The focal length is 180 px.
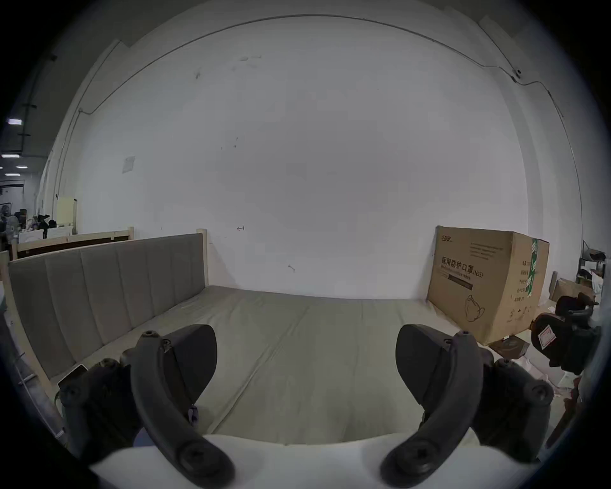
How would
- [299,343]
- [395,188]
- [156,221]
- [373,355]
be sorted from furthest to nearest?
[156,221] → [395,188] → [299,343] → [373,355]

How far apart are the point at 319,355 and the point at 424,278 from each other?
89.3 cm

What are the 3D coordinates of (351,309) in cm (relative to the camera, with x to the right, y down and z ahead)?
(24.0, 34.0, 89.6)

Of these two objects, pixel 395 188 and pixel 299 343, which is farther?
pixel 395 188

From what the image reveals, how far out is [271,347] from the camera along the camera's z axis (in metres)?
0.568

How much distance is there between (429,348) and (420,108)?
149.6 cm

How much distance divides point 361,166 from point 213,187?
94.6cm

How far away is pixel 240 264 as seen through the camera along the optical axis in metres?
1.103

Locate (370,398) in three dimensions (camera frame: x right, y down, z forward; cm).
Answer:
(16.9, 40.0, 34.2)

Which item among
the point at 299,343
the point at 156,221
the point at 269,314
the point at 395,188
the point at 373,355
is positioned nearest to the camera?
the point at 373,355

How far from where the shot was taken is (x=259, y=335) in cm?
63.3

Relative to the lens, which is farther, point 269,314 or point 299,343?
point 269,314

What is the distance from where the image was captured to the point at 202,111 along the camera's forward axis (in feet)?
3.288

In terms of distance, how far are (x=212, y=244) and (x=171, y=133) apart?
3.428ft

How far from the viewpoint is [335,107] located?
0.934m

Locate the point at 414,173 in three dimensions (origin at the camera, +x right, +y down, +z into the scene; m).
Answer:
(0.681, -0.450, 0.948)

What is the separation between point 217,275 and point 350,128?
128.8 cm

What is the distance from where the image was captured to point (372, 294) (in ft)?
3.467

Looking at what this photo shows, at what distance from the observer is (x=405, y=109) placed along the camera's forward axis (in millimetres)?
882

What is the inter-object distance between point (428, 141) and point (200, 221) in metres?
1.638

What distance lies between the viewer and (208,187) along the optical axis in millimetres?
1064

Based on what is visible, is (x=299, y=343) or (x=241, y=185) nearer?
(x=299, y=343)

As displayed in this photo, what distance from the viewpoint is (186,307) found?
0.755 m
